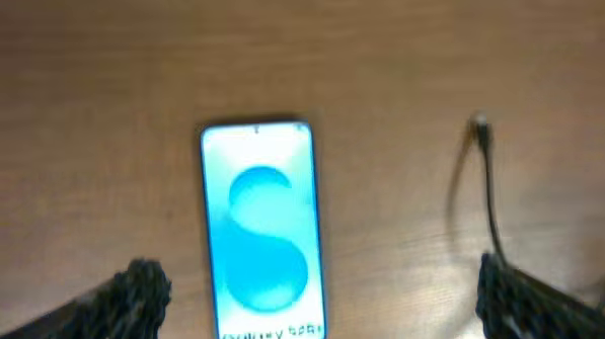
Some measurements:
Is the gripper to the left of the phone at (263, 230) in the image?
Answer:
No
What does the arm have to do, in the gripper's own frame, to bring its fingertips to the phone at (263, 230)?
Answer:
40 mm to the left, 68 mm down, 108 mm forward
